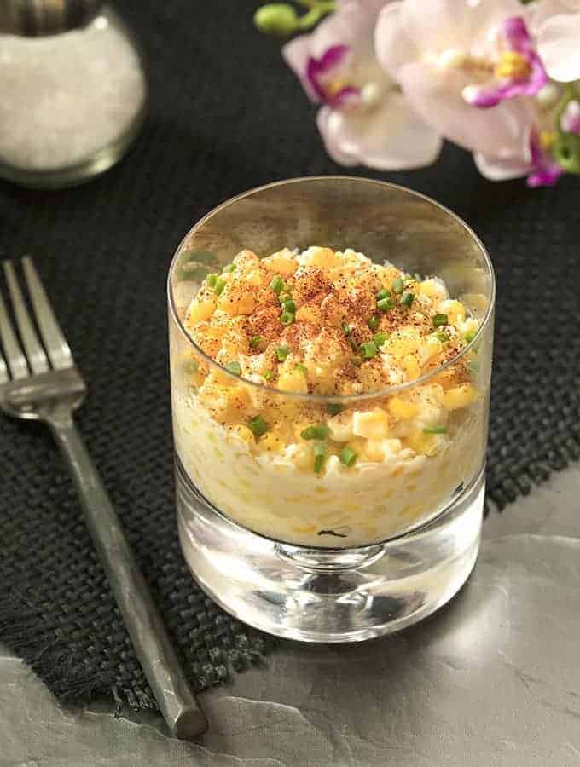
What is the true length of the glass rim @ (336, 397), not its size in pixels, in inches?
3.0 inches

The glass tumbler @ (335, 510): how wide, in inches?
3.1 inches

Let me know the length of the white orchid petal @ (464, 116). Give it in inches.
1.7 inches

